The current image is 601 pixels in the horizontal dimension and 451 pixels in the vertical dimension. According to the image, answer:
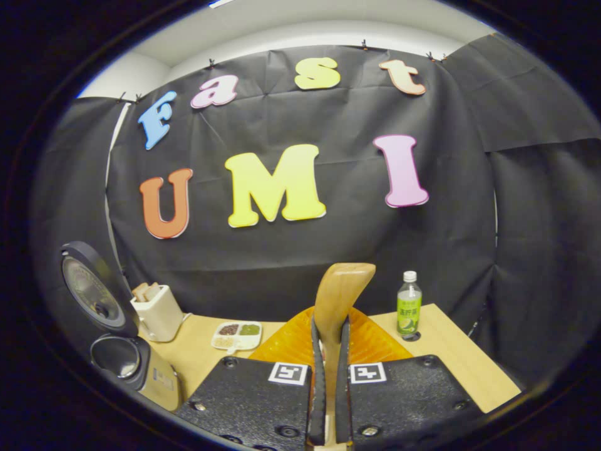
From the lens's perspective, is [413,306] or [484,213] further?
[484,213]

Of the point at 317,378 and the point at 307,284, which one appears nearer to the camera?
the point at 317,378

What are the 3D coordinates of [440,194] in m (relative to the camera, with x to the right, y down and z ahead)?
(0.529, -0.141, 0.618)

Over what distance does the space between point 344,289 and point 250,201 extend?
2.176 feet

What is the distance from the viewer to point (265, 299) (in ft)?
2.36

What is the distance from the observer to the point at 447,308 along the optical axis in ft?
2.10

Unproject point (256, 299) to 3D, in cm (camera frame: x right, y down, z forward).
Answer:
(-17.8, 32.3, 72.2)

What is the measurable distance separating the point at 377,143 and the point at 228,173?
578 mm

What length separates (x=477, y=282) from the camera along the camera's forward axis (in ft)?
1.97

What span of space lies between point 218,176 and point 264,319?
0.67 metres

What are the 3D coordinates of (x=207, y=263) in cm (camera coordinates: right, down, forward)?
(-38.0, 16.8, 73.2)

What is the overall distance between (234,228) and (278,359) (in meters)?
0.70

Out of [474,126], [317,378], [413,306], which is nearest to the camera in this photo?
[317,378]

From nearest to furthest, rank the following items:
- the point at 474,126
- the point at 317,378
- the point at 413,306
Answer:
the point at 317,378, the point at 413,306, the point at 474,126

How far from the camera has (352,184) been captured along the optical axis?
2.187ft

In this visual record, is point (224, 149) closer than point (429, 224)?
No

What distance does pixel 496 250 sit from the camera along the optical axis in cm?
56.1

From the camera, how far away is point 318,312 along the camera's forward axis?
0.11m

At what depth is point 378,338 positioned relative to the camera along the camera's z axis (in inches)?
3.32

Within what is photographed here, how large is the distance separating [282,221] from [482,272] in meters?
0.92

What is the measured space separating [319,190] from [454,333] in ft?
2.26

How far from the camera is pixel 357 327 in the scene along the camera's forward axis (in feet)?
0.33

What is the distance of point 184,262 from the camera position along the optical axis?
2.393ft
